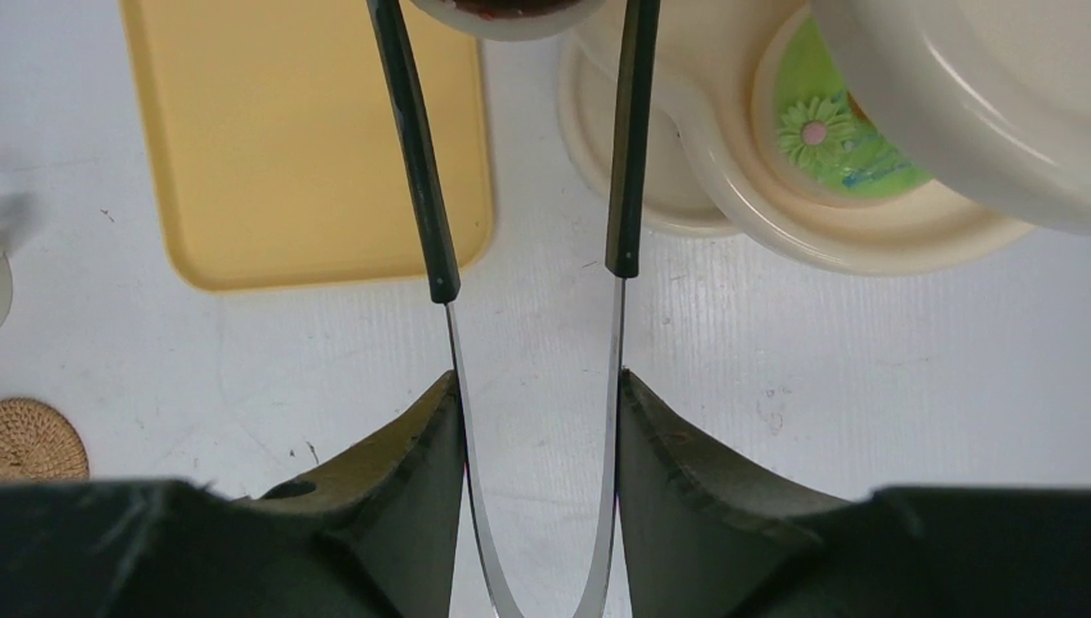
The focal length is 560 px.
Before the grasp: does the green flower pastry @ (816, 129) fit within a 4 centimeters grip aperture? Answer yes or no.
Yes
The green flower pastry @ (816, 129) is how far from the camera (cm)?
16.8 centimeters
